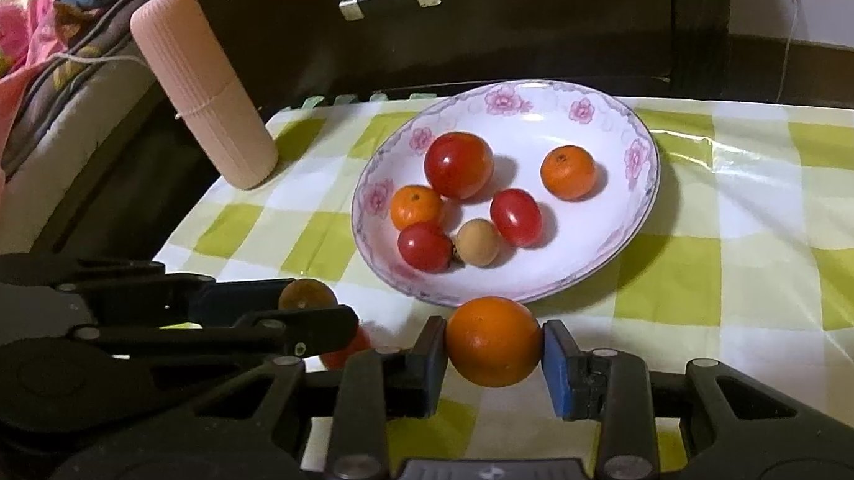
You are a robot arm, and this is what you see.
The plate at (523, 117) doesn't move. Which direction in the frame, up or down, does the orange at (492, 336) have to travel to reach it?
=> Up
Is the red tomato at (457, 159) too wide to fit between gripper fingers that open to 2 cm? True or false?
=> True
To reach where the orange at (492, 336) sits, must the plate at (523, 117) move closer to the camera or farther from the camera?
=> Closer
